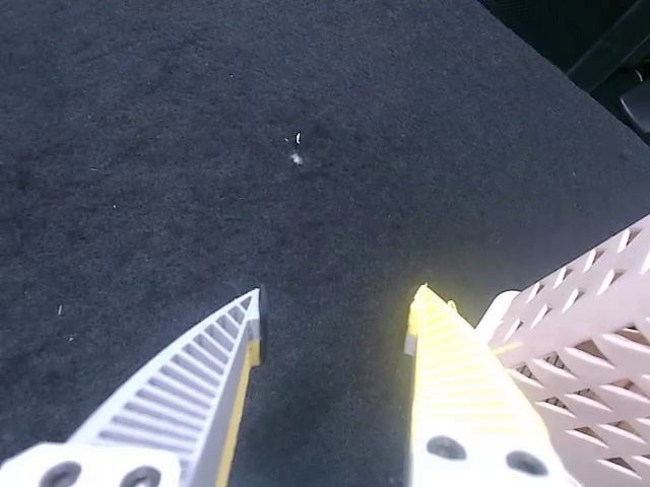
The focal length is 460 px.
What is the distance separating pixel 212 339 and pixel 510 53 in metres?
0.352

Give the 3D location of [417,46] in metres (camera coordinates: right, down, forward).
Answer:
(0.073, -0.134, 0.325)

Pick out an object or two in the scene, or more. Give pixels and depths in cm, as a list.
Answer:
- basket wall [585,345]: 14.8 cm

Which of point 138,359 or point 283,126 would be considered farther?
point 283,126

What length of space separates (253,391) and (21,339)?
8.3cm

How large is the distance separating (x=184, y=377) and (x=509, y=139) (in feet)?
0.922

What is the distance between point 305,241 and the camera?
0.217 metres

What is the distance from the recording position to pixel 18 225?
176 millimetres

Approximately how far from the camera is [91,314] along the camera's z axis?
0.559ft

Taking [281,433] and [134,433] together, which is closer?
[134,433]

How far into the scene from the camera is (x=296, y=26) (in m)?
0.289

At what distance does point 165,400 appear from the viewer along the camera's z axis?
89 millimetres

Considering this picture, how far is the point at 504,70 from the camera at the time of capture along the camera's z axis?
34.7cm

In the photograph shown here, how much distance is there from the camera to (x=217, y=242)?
20.1 cm

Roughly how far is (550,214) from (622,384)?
0.165 meters

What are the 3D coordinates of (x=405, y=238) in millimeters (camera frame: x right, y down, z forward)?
(48, 1, 238)

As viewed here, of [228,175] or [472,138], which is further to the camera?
[472,138]

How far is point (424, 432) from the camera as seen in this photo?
0.082 m
